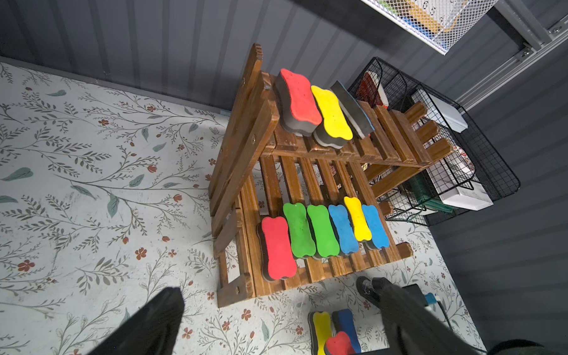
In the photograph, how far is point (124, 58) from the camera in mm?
441

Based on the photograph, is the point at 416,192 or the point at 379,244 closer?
the point at 379,244

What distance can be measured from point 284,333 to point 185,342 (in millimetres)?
162

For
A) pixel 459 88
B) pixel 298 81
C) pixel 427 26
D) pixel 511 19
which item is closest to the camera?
pixel 298 81

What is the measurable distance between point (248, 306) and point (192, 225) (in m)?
0.17

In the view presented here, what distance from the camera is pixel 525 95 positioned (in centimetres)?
59.9

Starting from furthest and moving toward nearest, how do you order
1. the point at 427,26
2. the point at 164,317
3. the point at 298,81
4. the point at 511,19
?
the point at 511,19 → the point at 427,26 → the point at 298,81 → the point at 164,317

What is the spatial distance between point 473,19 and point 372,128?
0.33 meters

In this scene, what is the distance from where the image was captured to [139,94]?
18.35 inches

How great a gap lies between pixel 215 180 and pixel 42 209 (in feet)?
0.82

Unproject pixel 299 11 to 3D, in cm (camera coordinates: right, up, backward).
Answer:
(3.0, 31.2, -42.4)

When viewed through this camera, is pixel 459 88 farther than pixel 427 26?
Yes

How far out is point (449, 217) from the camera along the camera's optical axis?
70.9 centimetres

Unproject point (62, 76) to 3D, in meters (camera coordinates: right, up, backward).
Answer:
(-0.441, 0.189, -0.407)

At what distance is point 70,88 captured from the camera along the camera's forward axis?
0.40 meters

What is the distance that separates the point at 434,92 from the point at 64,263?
0.93m

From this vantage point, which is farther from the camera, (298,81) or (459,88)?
(459,88)

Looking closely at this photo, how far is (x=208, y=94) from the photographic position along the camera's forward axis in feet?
1.80

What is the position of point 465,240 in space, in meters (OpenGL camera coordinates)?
(0.574, -0.186, -0.682)

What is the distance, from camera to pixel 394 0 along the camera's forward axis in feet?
1.06

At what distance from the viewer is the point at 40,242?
0.936 feet

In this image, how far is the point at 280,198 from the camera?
1.017 ft

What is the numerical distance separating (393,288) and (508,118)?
0.83 m
